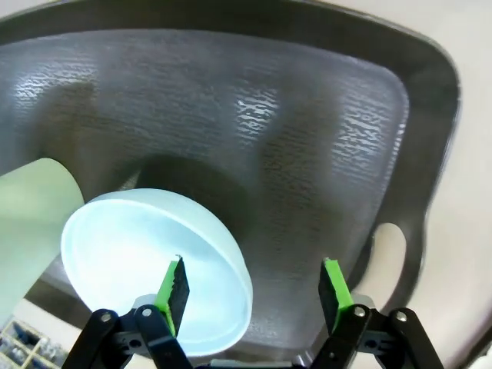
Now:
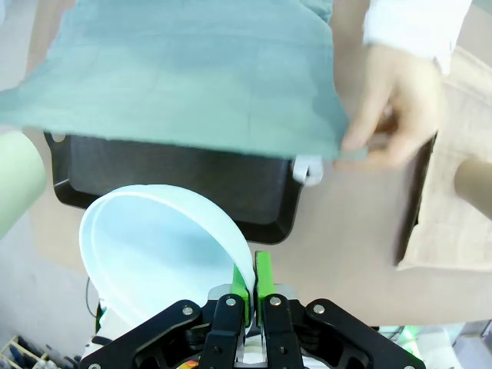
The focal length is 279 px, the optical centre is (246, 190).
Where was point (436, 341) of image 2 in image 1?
out of view
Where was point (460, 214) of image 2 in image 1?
out of view
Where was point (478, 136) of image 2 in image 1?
out of view
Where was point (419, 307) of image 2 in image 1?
out of view
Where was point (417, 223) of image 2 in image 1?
[484, 351]
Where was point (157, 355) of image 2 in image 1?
on the gripper
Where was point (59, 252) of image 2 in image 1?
[24, 315]
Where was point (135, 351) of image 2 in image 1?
on the gripper
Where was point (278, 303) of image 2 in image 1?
on the gripper
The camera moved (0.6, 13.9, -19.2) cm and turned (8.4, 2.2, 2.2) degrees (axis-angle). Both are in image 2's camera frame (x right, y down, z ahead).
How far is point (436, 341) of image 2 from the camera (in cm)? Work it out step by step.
Match in image 1: out of view, so can't triangulate
Depth ~ 55.3 cm
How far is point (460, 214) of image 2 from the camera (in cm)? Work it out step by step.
Match in image 1: out of view, so can't triangulate
Depth ~ 36.0 cm
